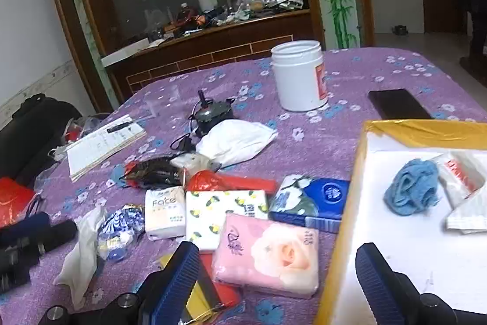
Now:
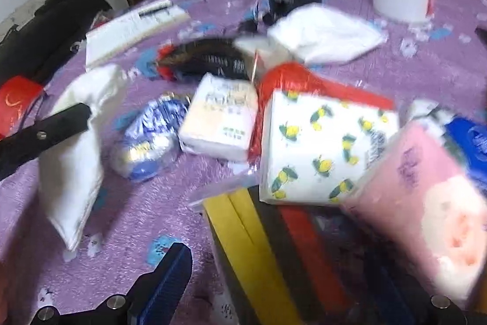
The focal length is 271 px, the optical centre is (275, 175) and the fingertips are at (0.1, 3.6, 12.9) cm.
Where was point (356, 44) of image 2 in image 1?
[257, 143]
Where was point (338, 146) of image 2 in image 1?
[223, 216]
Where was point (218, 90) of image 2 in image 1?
[158, 197]
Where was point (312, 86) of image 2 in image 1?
[213, 184]
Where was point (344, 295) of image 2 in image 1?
[235, 296]
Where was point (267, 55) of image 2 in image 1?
[191, 167]
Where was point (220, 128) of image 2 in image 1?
[167, 218]
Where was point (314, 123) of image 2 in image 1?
[208, 206]
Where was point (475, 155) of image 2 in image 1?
[326, 201]
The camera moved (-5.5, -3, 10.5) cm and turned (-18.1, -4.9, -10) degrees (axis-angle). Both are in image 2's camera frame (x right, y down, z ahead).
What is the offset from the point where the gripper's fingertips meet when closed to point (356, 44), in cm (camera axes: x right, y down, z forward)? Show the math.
Match in image 1: (257, 143)
Lens distortion: too large to triangulate
Depth ≈ 22.6 cm
Right of the camera ≈ 7.7 cm
Down from the camera ≈ -12.4 cm
From the fingertips = (right, down, depth) - fingertips = (7.7, -12.4, 22.6) - (0.1, 3.6, 12.9) = (7.6, -16.0, 9.7) cm
Would closing now pinch that exact spot? no
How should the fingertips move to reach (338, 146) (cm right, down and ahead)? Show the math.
Match in image 1: (223, 216)
Lens distortion: small
Corrected for the turn = (223, 216) rotated by (18.1, 4.9, 10) degrees = (248, 122)
Parallax in x = 248 - 338 = -90 px
Pixels from centre = 248 - 275 = -27 px
Depth = (focal length × move right - pixels from centre × move ahead) / parallax = (271 × (-5.5) - (-27) × 10.5) / (-90) = (-1490.5 - (-283.5)) / (-90) = -1207 / (-90) = 13.4 cm
Right of the camera = (x - centre x) × depth / focal length = (338 - 275) × 13.4 / 271 = 3.1 cm
Down from the camera = (y - centre y) × depth / focal length = (146 - 175) × 13.4 / 271 = -1.4 cm
From the fingertips = (right, down, depth) - fingertips = (3.1, -1.4, 13.4) - (0.1, 3.6, 12.9) = (3.0, -5.0, 0.5) cm
Would closing now pinch that exact spot? no
